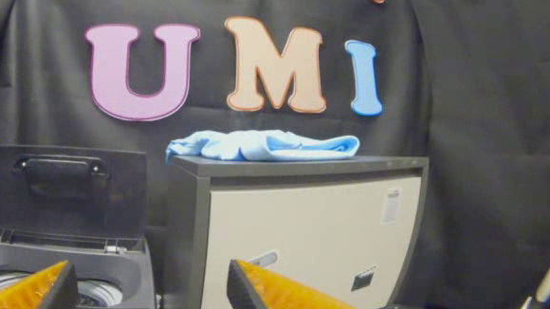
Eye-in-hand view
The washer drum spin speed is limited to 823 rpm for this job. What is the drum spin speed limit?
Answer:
823 rpm
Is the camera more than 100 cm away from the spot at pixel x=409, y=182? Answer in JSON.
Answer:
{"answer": false}
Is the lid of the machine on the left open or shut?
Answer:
The lid is open.
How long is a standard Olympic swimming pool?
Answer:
A standard Olympic swimming pool is 50 metres long.
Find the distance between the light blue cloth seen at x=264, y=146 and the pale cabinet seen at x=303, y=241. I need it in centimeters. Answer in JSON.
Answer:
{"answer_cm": 14.5}
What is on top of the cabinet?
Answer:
A light blue cloth
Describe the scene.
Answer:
A pale-fronted cabinet with dark edges stands before a black fabric backdrop decorated with large colourful letters. To its left is a dark machine with a round metallic opening, and orange gripper fingers show along the bottom edge.
